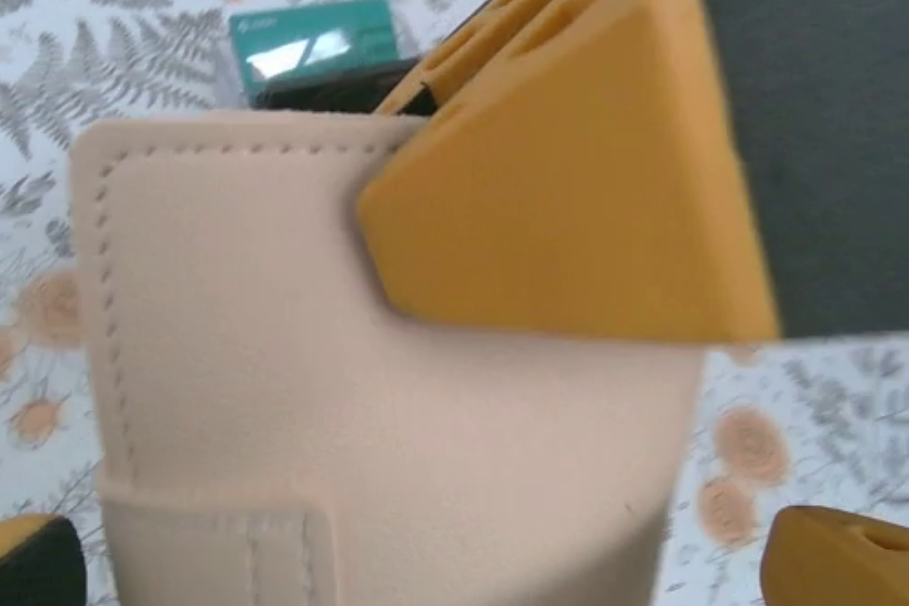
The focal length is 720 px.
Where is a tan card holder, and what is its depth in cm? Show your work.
Position in the image: (373, 511)
Edge pixels: (99, 415), (689, 415)
Size in pixels = 689 - 99 = 590 px
Actual size ≈ 7.2 cm
Distance = focal length * actual size / size in pixels = 720 * 7.2 / 590 = 8.8 cm
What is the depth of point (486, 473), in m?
0.085
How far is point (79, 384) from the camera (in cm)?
29.4
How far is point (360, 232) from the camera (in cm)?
7.9
